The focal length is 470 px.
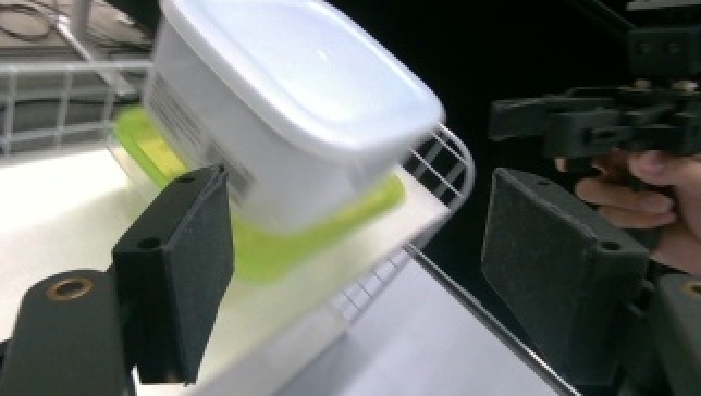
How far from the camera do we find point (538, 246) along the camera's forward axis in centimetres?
9.3

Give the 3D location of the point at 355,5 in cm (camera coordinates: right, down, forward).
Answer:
(1.3, -50.4, 125.3)

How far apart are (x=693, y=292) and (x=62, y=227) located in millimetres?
244

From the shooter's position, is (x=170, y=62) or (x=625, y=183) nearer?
(x=170, y=62)

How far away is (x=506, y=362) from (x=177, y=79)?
57.5 centimetres

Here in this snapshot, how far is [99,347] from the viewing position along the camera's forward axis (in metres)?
0.058

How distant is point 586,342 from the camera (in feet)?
0.274

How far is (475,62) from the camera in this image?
3.686 feet

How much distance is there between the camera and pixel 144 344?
7.8cm

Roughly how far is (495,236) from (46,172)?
0.765ft

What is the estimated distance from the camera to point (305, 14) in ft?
0.858

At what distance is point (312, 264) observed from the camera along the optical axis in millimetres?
275

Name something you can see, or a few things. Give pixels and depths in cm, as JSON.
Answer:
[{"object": "tub", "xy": [288, 92], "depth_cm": 18.9}]

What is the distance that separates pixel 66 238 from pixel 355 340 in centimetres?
36.5

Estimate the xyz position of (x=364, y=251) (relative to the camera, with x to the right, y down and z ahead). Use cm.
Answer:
(0.9, 3.5, 30.9)

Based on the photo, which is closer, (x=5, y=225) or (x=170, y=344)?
(x=170, y=344)

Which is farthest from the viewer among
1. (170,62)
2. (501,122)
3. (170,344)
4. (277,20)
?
(501,122)

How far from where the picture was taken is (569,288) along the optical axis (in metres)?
0.084
